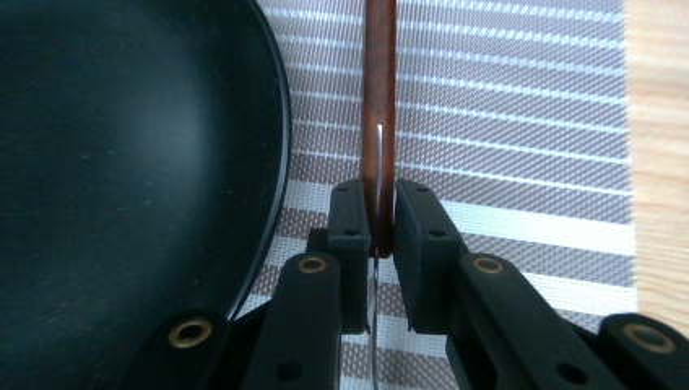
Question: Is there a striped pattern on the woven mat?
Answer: Yes, the woven mat has pale stripes across it.

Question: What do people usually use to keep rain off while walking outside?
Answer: An umbrella or a raincoat.

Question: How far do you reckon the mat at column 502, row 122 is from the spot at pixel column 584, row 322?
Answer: about 8cm

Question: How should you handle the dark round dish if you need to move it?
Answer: Grip it gently by the rim and keep it level so that it doesn't tip or get scratched.

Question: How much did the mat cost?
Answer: I can't tell its price.

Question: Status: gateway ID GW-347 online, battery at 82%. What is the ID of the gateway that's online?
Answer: The gateway ID is GW-347.

